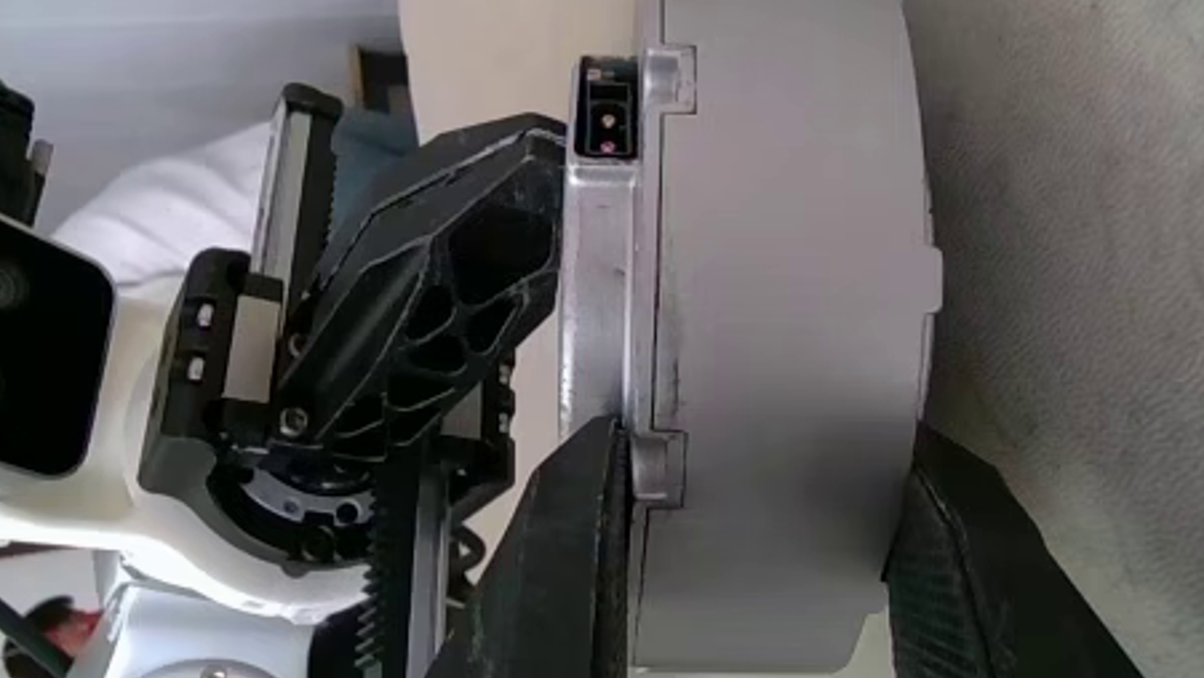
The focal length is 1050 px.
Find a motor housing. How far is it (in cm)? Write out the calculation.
Pixel: (780, 297)
Endpoints: (565, 291), (932, 316)
Apparent size = sqrt((932 - 565)**2 + (316 - 291)**2) = 368 px
Real size ~ 3.2 cm
Depth = focal length * real size / apparent size = 1050 * 3.2 / 368 = 9.1 cm
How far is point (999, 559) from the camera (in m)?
0.074
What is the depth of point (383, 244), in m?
0.133
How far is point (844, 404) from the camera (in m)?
0.083
